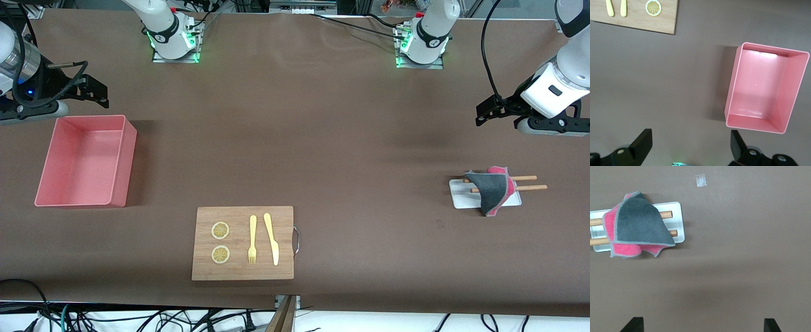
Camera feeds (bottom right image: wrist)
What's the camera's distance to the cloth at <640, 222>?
About 401 millimetres.
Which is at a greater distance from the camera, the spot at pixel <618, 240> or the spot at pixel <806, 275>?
The spot at pixel <806, 275>.
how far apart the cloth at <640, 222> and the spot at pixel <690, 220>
About 161 millimetres.
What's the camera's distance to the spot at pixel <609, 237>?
About 414 millimetres.
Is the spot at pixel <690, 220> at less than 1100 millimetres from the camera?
Yes.
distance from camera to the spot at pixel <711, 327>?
About 572 millimetres.
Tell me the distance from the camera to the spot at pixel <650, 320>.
About 579 millimetres.
